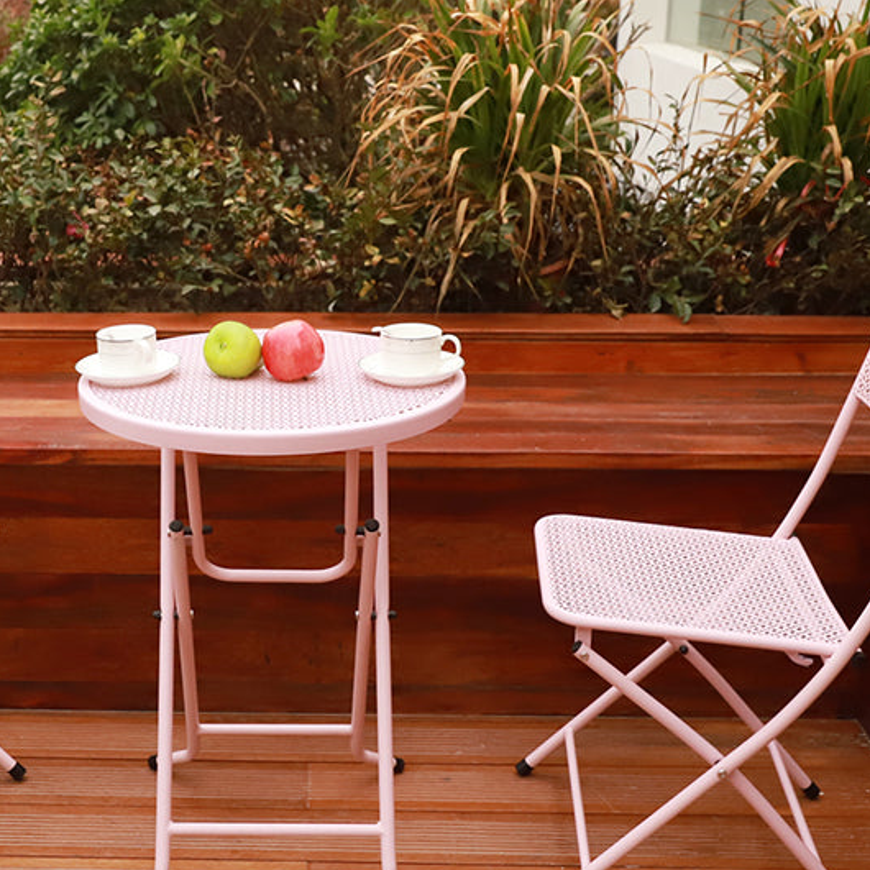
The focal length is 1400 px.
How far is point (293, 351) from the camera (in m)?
2.236
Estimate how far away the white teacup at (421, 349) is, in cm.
221.7
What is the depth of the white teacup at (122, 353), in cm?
222.9
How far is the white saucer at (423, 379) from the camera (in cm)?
219.9
